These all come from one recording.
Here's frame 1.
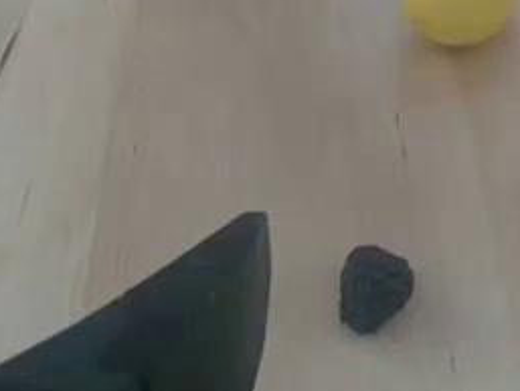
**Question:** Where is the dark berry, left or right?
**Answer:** right

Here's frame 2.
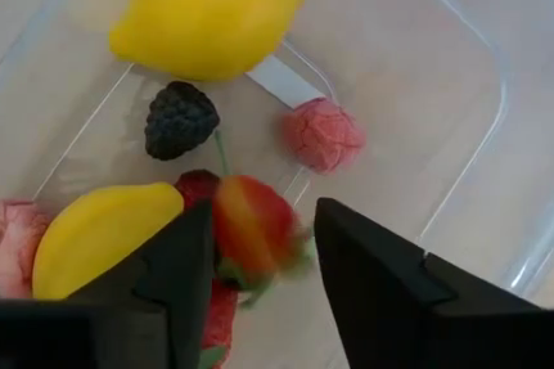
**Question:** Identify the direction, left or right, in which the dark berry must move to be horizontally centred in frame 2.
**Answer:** right

